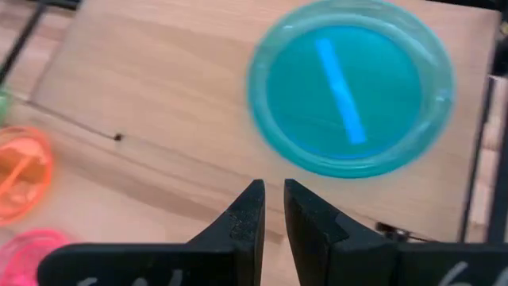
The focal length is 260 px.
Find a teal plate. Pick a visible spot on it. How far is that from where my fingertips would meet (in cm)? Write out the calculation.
Where the fingertips would meet: pixel (277, 189), depth ≈ 10.9 cm
Teal plate: pixel (352, 79), depth ≈ 21.5 cm
Ahead = object depth - fingertip depth = 21.5 - 10.9 = 10.6 cm
Right of the fingertips ≈ 7.3 cm
Down from the fingertips ≈ -7.4 cm
Straight-line distance = sqrt(ahead^2 + right^2 + down^2) = sqrt(10.6^2 + 7.3^2 + (-7.4)^2) = 14.8 cm
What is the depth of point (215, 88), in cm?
23.4
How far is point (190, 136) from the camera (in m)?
0.226
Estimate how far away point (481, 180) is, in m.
0.329
